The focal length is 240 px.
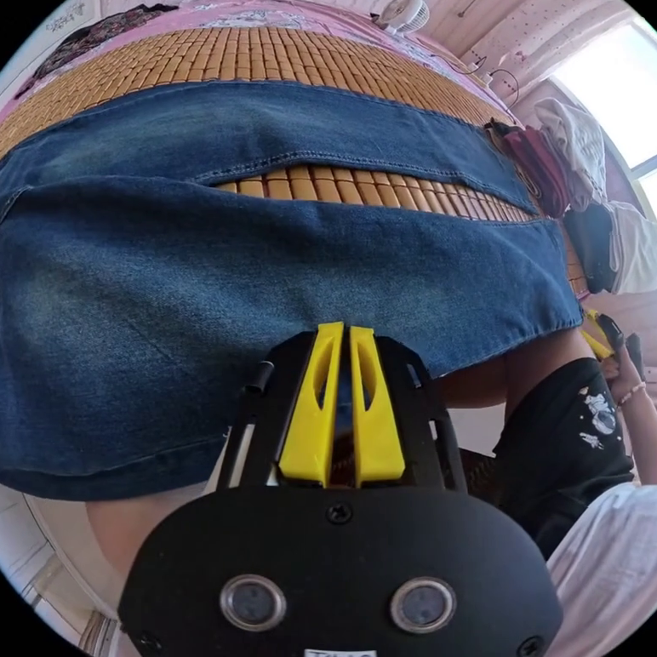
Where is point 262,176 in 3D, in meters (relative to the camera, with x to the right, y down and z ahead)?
(-0.060, -0.133, 0.183)

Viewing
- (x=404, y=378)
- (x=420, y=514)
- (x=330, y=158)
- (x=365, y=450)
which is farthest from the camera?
(x=330, y=158)

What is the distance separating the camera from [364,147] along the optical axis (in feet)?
0.746

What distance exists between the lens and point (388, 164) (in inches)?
9.15

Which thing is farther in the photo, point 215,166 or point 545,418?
point 545,418

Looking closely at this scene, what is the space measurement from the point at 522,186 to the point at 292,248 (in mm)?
570

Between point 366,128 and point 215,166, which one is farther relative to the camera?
point 366,128

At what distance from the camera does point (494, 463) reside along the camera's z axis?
0.281 meters

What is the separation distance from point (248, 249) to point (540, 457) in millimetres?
385

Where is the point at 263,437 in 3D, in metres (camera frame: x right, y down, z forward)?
(-0.021, 0.034, 0.069)

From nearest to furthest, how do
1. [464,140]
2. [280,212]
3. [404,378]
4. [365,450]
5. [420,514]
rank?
1. [420,514]
2. [365,450]
3. [404,378]
4. [280,212]
5. [464,140]

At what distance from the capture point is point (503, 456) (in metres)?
0.262

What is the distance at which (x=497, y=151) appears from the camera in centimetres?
37.7

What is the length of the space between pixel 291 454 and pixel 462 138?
55.3 cm

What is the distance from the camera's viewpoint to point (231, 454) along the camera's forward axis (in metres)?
0.065

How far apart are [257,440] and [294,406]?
0.058 feet

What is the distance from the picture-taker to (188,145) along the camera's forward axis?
0.162 metres

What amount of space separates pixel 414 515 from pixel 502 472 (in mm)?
337

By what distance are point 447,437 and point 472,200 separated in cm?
34.6

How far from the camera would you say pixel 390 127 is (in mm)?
258

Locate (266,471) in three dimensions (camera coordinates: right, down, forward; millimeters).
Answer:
(-18, 40, 60)

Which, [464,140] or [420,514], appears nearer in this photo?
[420,514]

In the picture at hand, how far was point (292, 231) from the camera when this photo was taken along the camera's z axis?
0.162 metres
